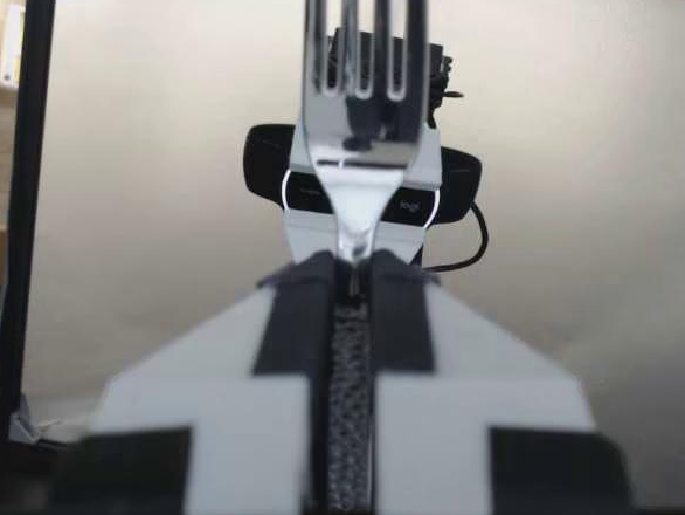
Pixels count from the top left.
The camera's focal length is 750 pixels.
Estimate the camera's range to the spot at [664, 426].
79.7 cm.

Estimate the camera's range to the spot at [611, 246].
75.7 cm.

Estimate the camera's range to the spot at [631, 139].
73.6 cm.

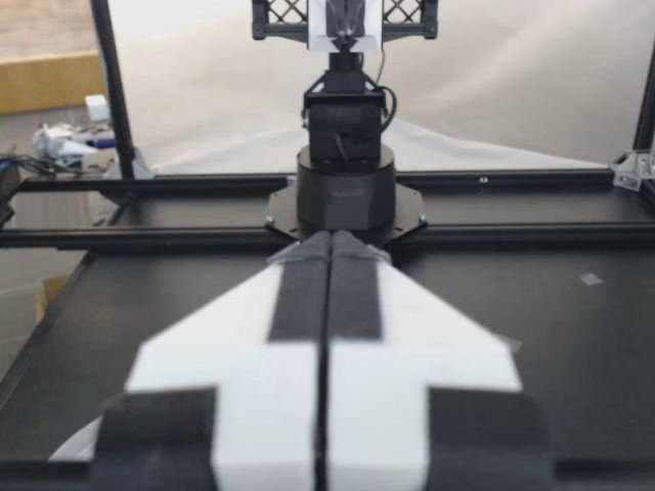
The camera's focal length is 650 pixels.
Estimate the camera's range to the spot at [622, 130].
98.3 cm.

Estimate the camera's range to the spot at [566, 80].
95.7 cm.

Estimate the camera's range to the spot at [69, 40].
127.7 cm.

